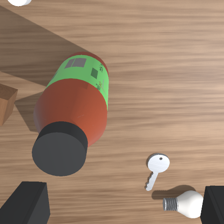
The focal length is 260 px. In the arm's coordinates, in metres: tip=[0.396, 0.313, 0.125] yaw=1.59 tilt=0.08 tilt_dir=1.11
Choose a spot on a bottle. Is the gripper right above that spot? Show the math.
Bottle: at (71, 114)
Going straight down, the gripper lands at: (117, 65)
Error right in the image ~ -0.031 m
Error up in the image ~ 0.004 m
Image right, in the arm's axes = (cos(yaw), sin(yaw)) = (cos(1.59), sin(1.59)) = (-0.019, 1.000)
Image up, in the arm's axes = (-sin(yaw), cos(yaw)) = (-1.000, -0.019)
Move = error right * image right + error up * image up = -0.031 * (-0.019, 1.000) + 0.004 * (-1.000, -0.019) = (-0.003, -0.031) m
New position = tip + move = (0.396, 0.313) + (-0.003, -0.031) = (0.393, 0.282) m
Distance to move = sqrt((-0.003)**2 + (-0.031)**2) = 0.031 m
Lined up (within 0.02 m)? 0.031 >= 0.02, so no
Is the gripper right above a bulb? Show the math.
Bulb: at (185, 204)
Going straight down, the gripper lands at: (117, 65)
Error right in the image ~ 0.089 m
Error up in the image ~ -0.173 m
Image right, in the arm's axes = (cos(yaw), sin(yaw)) = (cos(1.59), sin(1.59)) = (-0.019, 1.000)
Image up, in the arm's axes = (-sin(yaw), cos(yaw)) = (-1.000, -0.019)
Move = error right * image right + error up * image up = 0.089 * (-0.019, 1.000) + (-0.173) * (-1.000, -0.019) = (0.171, 0.092) m
New position = tip + move = (0.396, 0.313) + (0.171, 0.092) = (0.567, 0.405) m
Distance to move = sqrt(0.171**2 + 0.092**2) = 0.194 m
Lined up (within 0.02 m)? 0.194 >= 0.02, so no
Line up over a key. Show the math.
Key: at (156, 167)
Going straight down, the gripper lands at: (117, 65)
Error right in the image ~ 0.051 m
Error up in the image ~ -0.132 m
Image right, in the arm's axes = (cos(yaw), sin(yaw)) = (cos(1.59), sin(1.59)) = (-0.019, 1.000)
Image up, in the arm's axes = (-sin(yaw), cos(yaw)) = (-1.000, -0.019)
Move = error right * image right + error up * image up = 0.051 * (-0.019, 1.000) + (-0.132) * (-1.000, -0.019) = (0.131, 0.054) m
New position = tip + move = (0.396, 0.313) + (0.131, 0.054) = (0.527, 0.367) m
Distance to move = sqrt(0.131**2 + 0.054**2) = 0.142 m
Lined up to begin with (within 0.02 m)? 0.142 >= 0.02, so no
